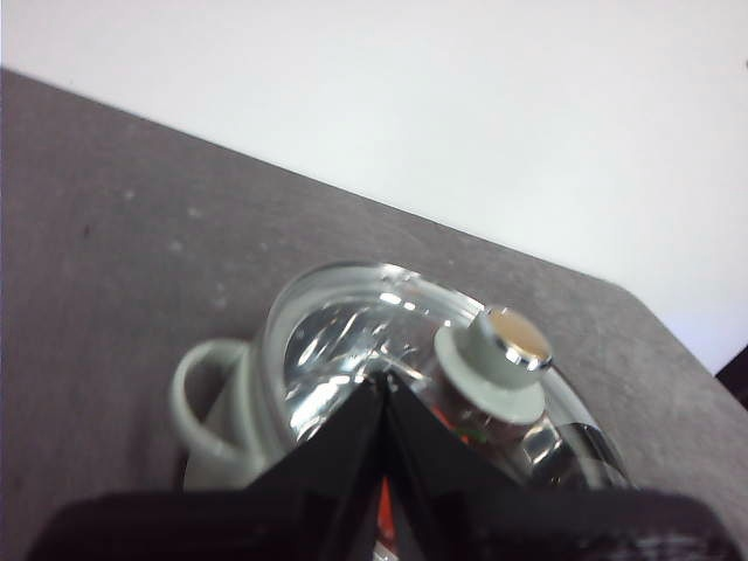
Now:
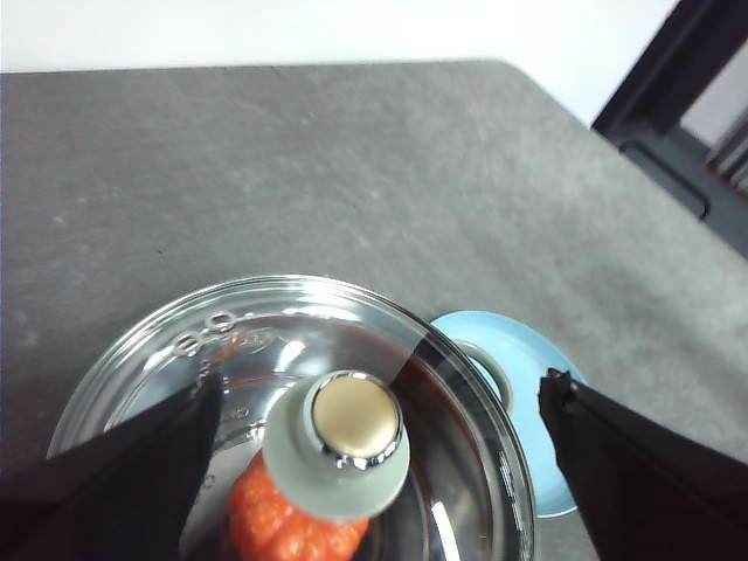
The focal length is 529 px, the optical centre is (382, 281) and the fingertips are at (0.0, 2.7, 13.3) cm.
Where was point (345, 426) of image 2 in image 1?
[513, 337]
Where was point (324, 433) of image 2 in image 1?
[497, 332]
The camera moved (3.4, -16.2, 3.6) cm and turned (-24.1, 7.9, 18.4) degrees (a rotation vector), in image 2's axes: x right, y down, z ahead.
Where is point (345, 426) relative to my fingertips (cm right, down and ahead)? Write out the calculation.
In image 1: (513, 337)
Lens distortion: small
Without the rotation = (513, 337) rotated by (24.1, -7.9, -18.4) degrees = (418, 78)
Disparity in y = 78 − 426 = -348 px
Pixels from centre = 78 − 281 = -203 px
Depth = (focal length × move down − pixels from centre × move ahead) / disparity = (529 × (-16.2) − (-203) × 3.6) / (-348) = (-8569.8 − (-730.8)) / (-348) = -7839 / (-348) = 22.5 cm
Right of the camera = (x − centre x) × depth / focal length = (345 − 382) × 22.5 / 529 = -1.6 cm
Down from the camera = (y − centre y) × depth / focal length = (426 − 281) × 22.5 / 529 = 6.2 cm
From the fingertips = (right, down, depth) − fingertips = (-1.6, 6.2, 22.5) − (0.0, 2.7, 13.3) = (-1.6, 3.5, 9.2) cm
Between the fingers? no
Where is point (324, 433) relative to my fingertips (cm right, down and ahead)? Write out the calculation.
In image 1: (497, 332)
Lens distortion: small
Without the rotation = (497, 332) rotated by (24.1, -7.9, -18.4) degrees = (401, 78)
Disparity in y = 78 − 433 = -355 px
Pixels from centre = 78 − 281 = -203 px
Depth = (focal length × move down − pixels from centre × move ahead) / disparity = (529 × (-16.2) − (-203) × 3.6) / (-355) = (-8569.8 − (-730.8)) / (-355) = -7839 / (-355) = 22.1 cm
Right of the camera = (x − centre x) × depth / focal length = (324 − 382) × 22.1 / 529 = -2.4 cm
Down from the camera = (y − centre y) × depth / focal length = (433 − 281) × 22.1 / 529 = 6.4 cm
From the fingertips = (right, down, depth) − fingertips = (-2.4, 6.4, 22.1) − (0.0, 2.7, 13.3) = (-2.4, 3.7, 8.8) cm
Between the fingers? no
